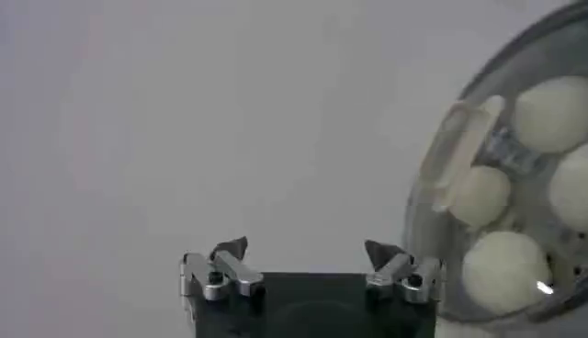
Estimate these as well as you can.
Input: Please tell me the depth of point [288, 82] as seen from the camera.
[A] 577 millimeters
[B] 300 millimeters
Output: A
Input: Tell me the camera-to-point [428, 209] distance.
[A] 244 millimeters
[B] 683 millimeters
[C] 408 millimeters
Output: C
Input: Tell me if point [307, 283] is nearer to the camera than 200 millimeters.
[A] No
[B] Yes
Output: B
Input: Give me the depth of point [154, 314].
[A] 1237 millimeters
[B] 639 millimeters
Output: B
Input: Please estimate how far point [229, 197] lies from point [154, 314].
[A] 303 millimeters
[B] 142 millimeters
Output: A
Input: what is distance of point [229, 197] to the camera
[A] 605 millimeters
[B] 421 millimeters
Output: A
